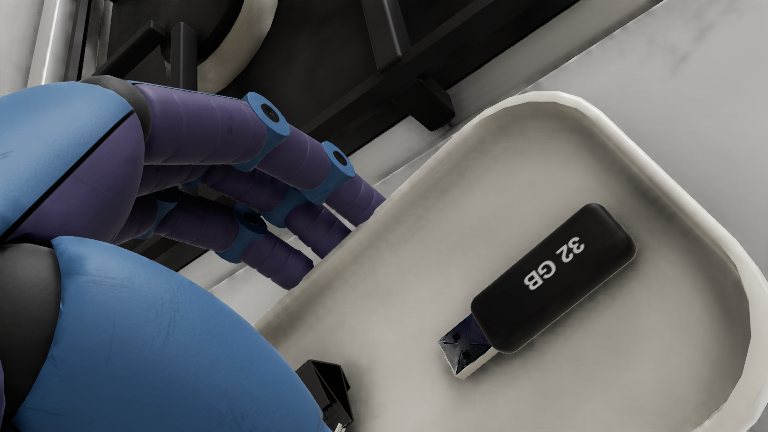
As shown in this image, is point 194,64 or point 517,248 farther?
point 194,64

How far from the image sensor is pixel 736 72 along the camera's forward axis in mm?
207

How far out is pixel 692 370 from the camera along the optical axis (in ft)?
0.50

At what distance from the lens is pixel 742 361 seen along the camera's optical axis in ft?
0.48

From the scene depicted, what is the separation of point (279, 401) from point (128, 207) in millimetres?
46

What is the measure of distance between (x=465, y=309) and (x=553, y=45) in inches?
4.98

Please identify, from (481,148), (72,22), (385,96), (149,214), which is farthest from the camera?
(72,22)

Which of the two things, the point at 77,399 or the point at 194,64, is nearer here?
the point at 77,399

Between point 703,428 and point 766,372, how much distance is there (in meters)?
0.02

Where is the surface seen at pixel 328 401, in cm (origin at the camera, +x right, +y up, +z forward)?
(-1.6, -5.3, 19.4)

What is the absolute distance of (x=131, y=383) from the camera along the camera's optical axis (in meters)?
0.08

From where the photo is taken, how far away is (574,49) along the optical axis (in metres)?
0.26

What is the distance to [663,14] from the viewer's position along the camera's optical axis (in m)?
0.23

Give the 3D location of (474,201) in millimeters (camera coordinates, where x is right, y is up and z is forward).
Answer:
(28, 4, 207)

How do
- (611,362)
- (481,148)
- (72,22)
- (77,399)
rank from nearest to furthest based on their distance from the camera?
(77,399)
(611,362)
(481,148)
(72,22)

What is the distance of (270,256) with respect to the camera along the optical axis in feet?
0.72

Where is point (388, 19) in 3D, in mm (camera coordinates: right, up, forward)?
(2, 79, 273)

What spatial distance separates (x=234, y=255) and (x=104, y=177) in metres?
0.11

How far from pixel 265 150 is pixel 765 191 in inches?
5.45

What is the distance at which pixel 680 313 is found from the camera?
0.16m

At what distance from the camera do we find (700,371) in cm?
15.0

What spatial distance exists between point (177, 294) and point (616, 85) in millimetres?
187
